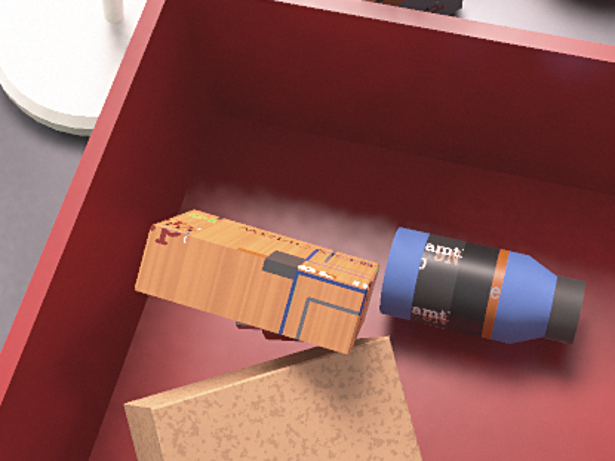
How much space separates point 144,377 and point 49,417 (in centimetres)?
7.9

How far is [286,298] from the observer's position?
40.3cm

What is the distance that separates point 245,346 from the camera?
1.798 ft

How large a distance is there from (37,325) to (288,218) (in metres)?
0.17

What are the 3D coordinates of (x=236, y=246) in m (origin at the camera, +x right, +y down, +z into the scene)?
(-0.026, 0.006, 0.410)

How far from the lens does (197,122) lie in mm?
579

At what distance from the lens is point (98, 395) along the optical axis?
0.53 meters

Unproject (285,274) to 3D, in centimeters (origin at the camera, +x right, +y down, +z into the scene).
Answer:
(-0.8, 1.6, 40.2)

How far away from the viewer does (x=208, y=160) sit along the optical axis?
59.3 cm

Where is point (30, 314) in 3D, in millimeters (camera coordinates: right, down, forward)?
(-108, 33, 437)

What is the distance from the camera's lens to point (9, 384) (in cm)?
42.7

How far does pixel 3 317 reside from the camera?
0.57m

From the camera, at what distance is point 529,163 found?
0.56 m

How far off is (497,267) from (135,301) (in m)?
0.18

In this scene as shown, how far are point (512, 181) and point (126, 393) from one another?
221mm

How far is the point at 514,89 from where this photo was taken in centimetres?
50.1
